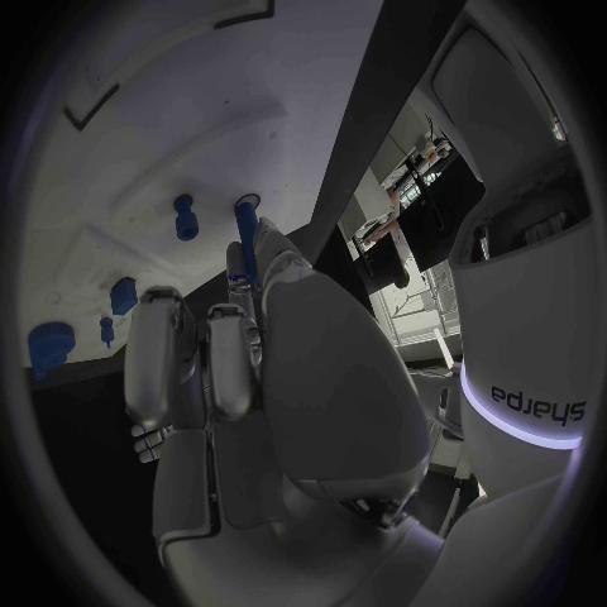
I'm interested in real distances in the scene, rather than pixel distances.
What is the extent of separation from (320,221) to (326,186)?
0.089 meters

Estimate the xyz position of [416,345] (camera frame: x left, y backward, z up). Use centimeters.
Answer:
(-281.2, -346.5, -83.0)

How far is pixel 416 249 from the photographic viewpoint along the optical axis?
951mm

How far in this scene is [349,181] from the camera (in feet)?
0.641

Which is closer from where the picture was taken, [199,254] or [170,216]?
[170,216]

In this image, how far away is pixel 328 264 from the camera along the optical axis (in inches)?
54.57

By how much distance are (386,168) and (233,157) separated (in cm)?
104.3

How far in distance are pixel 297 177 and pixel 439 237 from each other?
3.499 feet

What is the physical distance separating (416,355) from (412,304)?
3.882 feet

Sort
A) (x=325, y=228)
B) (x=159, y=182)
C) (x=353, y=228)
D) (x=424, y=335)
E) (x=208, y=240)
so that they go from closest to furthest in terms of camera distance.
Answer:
(x=159, y=182), (x=208, y=240), (x=325, y=228), (x=353, y=228), (x=424, y=335)

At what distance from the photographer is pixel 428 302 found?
2876mm

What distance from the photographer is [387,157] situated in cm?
74.8

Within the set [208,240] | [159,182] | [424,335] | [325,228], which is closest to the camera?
[159,182]

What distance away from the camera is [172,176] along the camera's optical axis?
65mm

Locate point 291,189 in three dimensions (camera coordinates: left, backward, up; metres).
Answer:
(0.007, -0.146, 0.085)

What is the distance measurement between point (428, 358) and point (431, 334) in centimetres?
57.0

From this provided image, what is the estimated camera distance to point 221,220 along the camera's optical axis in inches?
4.85

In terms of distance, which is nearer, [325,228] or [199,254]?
[199,254]

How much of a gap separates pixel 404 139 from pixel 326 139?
3.022 ft

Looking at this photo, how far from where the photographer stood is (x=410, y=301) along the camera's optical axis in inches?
127.95

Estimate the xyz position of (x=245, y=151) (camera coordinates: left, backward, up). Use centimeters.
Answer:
(3.1, -8.1, 7.1)

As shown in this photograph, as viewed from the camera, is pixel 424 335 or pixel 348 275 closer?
pixel 348 275

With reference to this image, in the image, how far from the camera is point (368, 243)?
186.2cm
